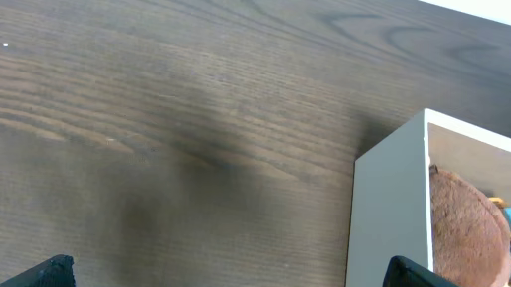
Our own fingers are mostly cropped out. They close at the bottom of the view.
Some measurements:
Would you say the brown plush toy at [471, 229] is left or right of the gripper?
right

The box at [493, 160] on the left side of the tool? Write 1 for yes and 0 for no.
0

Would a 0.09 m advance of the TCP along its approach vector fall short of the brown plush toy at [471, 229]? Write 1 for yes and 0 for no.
1

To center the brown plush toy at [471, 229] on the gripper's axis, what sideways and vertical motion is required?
right: 18.7 cm, down: 8.3 cm

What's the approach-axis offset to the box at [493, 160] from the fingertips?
approx. 18.4 cm

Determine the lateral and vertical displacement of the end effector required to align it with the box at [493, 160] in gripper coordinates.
right: 23.7 cm, down: 5.3 cm

